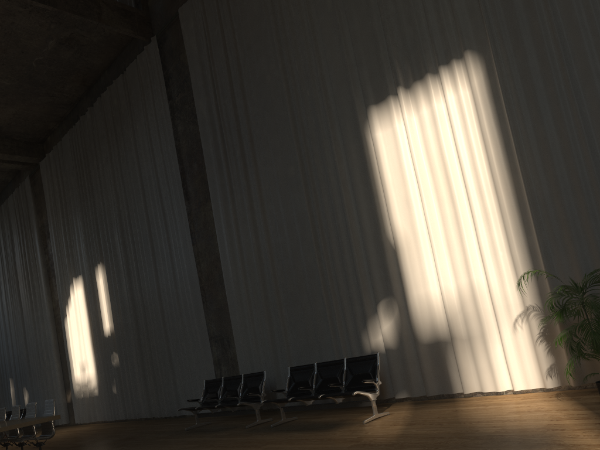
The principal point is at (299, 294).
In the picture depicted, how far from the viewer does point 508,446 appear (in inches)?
164

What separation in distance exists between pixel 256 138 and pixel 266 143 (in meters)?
0.29

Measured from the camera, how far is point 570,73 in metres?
5.81

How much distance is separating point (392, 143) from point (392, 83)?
0.86 metres

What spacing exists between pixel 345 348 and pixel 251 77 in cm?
531

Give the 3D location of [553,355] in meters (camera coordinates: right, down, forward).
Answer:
(3.04, 0.73, 6.17)

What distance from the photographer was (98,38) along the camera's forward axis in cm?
1253

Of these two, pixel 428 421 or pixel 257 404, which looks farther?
pixel 257 404

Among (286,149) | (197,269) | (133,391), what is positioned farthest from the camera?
(133,391)

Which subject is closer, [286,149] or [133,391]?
[286,149]

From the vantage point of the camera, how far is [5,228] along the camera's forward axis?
65.1 feet

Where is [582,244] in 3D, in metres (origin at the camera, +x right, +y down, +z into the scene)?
(3.20, -0.57, 5.85)

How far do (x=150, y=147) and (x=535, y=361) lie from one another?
31.6ft

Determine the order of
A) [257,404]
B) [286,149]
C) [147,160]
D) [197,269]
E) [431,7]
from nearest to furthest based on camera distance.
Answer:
[431,7], [257,404], [286,149], [197,269], [147,160]

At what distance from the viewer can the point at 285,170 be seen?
9.09 m

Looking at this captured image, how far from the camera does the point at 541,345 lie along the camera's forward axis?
20.3 feet

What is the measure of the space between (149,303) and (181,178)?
3.15m

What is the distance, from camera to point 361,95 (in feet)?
26.0

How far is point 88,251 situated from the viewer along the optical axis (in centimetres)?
1485

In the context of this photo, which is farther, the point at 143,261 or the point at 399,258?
the point at 143,261

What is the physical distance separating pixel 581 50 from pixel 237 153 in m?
6.01

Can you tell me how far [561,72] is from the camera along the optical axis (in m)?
5.91

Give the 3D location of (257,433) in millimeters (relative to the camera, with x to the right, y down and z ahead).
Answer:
(-611, 2001, 7401)
